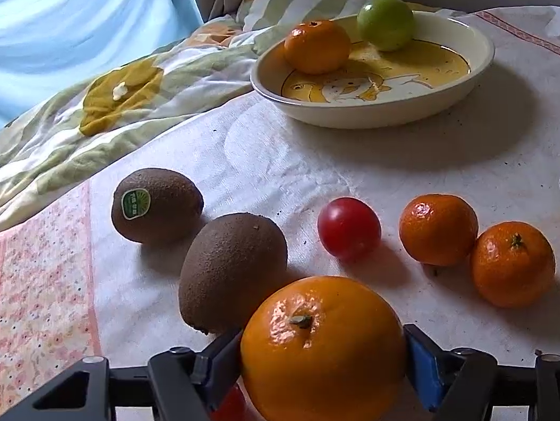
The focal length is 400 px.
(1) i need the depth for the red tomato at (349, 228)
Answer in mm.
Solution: 190 millimetres.
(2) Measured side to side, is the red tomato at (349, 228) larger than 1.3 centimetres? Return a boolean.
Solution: True
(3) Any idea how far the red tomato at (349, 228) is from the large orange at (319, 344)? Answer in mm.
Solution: 84 millimetres.
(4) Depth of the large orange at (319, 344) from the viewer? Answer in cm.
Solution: 11.6 centimetres.
